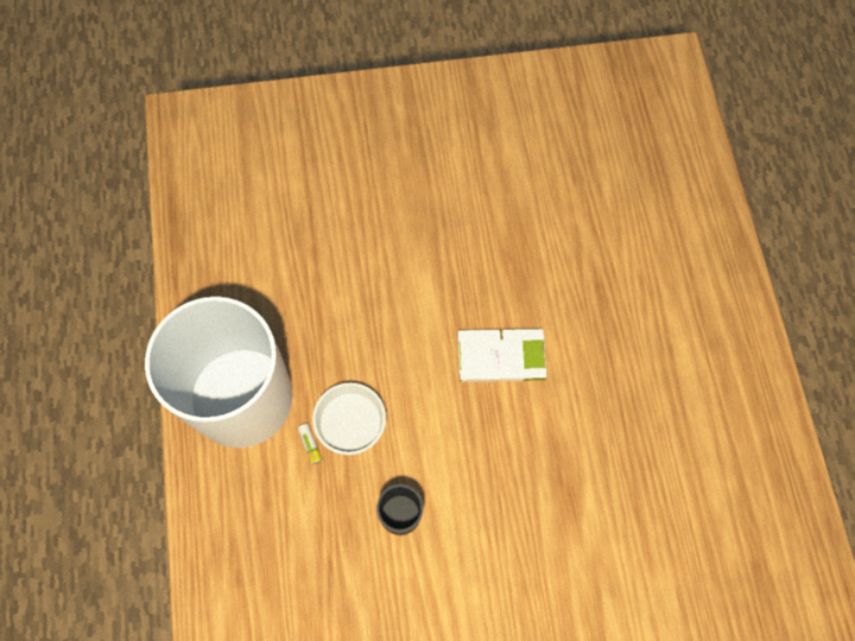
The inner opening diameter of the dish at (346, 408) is 3 inches.
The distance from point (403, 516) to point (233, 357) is 12 inches.
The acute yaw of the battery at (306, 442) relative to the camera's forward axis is 27°.
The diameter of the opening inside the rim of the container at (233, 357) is 5 inches.
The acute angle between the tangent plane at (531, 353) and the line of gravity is 90°.
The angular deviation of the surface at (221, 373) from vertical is 90°.
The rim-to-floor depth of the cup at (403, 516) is 3 inches.
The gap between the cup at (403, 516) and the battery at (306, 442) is 4 inches.
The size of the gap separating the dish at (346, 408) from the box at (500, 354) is 4 inches.
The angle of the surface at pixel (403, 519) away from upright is 90°.
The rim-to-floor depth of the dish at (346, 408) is 1 inch.
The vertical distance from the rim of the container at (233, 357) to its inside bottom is 7 inches.
